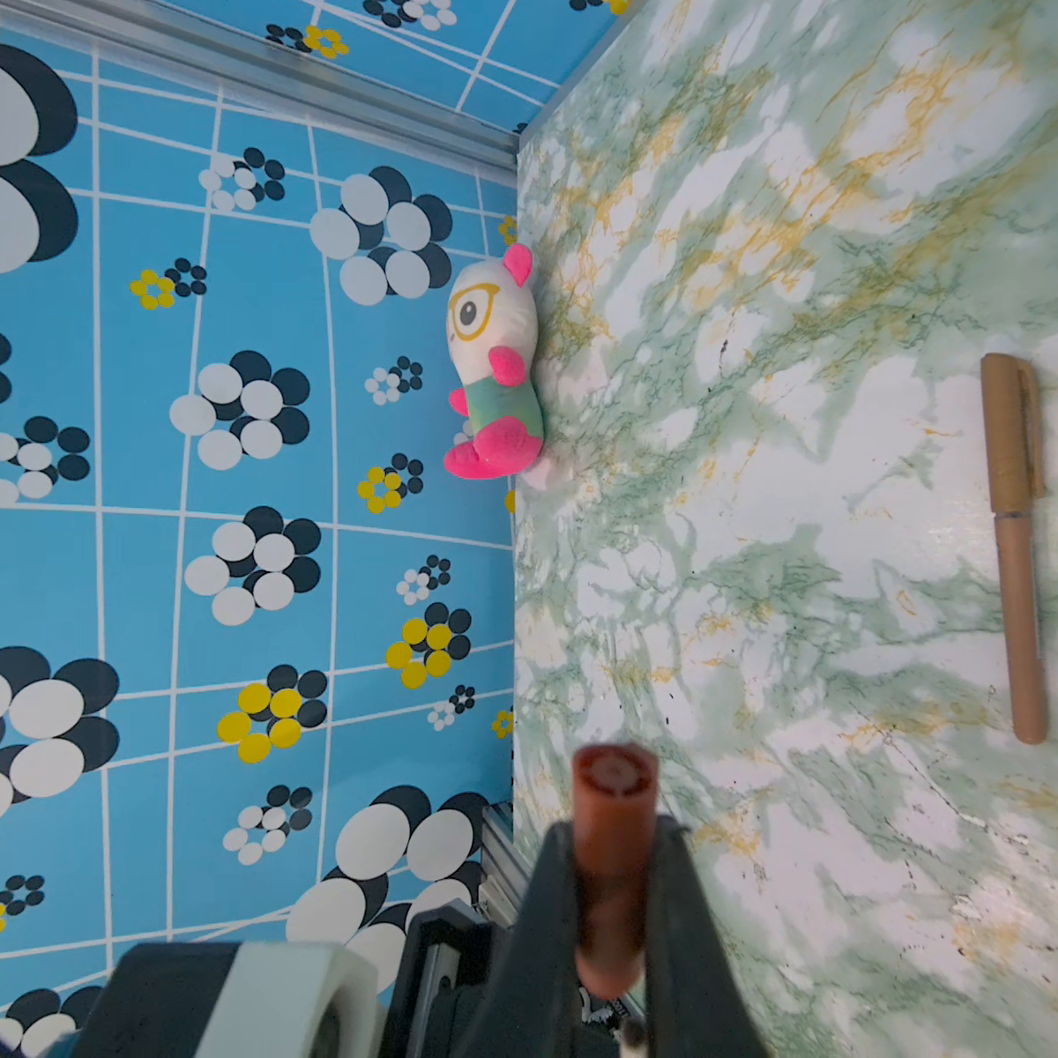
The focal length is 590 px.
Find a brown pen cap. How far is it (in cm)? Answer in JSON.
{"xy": [1009, 380], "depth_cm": 22.2}
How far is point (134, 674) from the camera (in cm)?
53.4
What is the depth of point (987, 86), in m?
0.238
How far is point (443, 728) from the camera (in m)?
0.690
